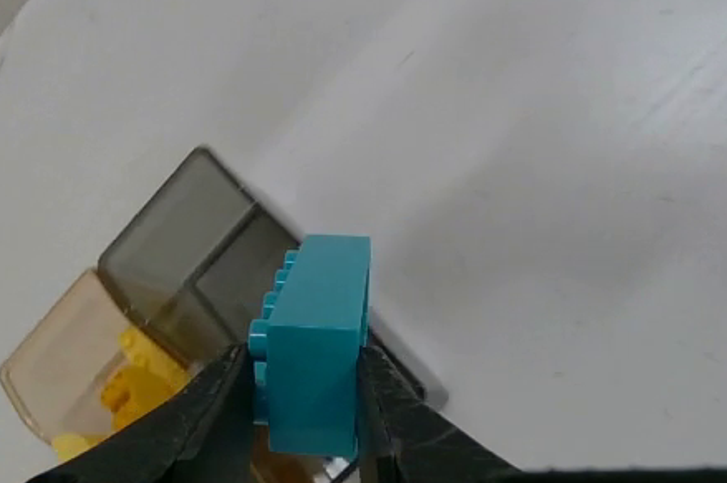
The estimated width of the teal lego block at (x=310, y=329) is 2.4 centimetres.
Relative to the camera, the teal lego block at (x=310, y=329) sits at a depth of 13.2 centimetres.
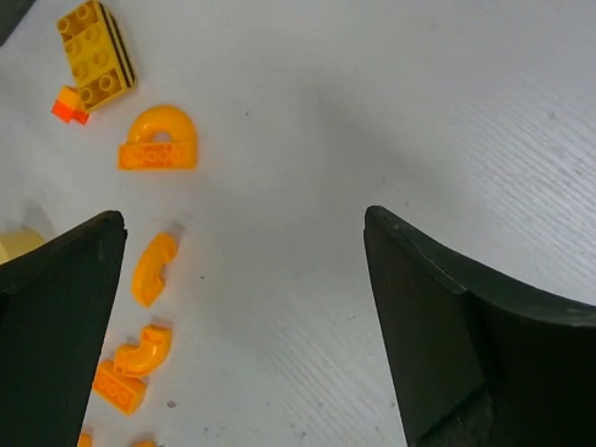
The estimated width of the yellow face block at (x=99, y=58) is 3.5 centimetres.
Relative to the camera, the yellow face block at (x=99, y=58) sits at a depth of 28.3 centimetres.
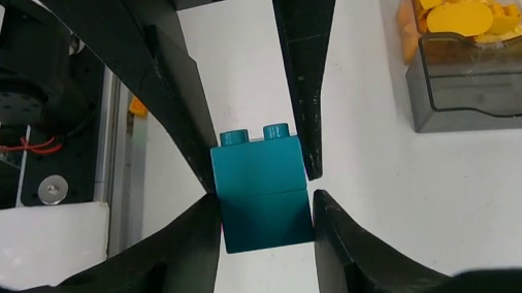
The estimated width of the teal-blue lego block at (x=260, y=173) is 3.1 centimetres.
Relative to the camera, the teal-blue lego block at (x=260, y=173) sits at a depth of 14.3 centimetres.
